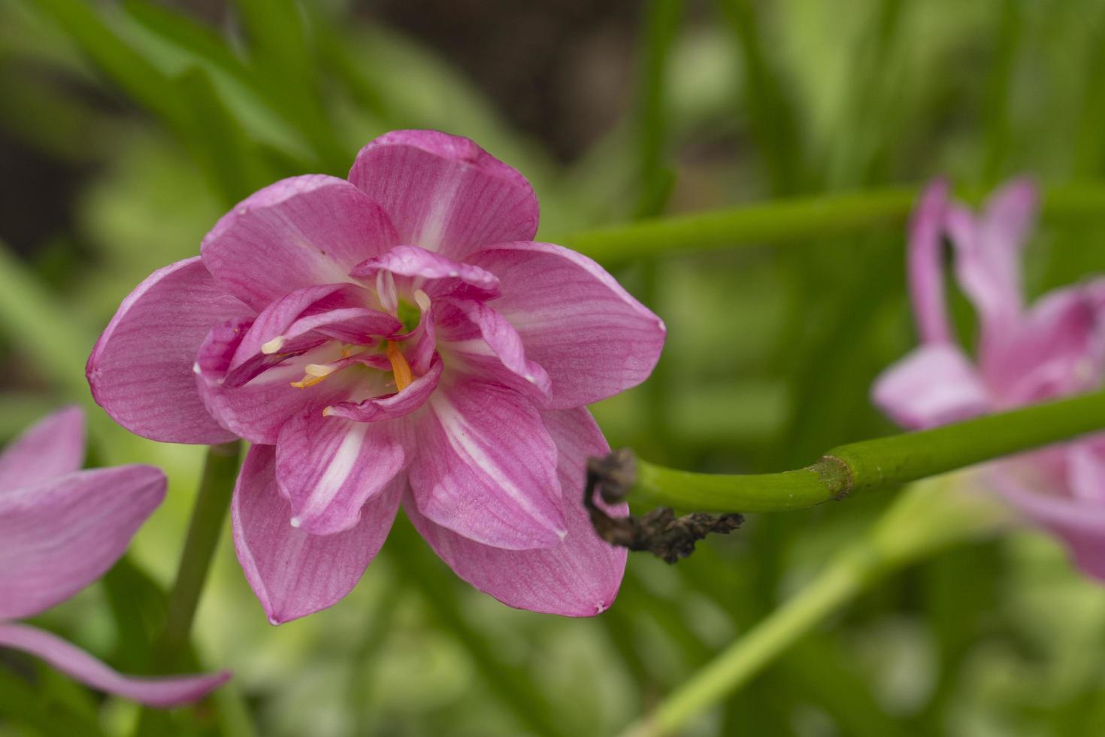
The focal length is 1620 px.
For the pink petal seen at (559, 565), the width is 1.9 cm.
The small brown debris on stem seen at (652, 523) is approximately 0.8 cm in width.
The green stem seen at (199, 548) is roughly 0.3 cm across.
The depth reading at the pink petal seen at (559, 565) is 16.5 cm.
